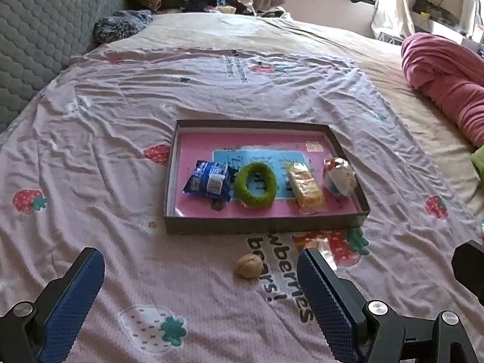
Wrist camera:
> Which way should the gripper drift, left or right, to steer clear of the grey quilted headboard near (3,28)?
right
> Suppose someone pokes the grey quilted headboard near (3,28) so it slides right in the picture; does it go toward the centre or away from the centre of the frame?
toward the centre
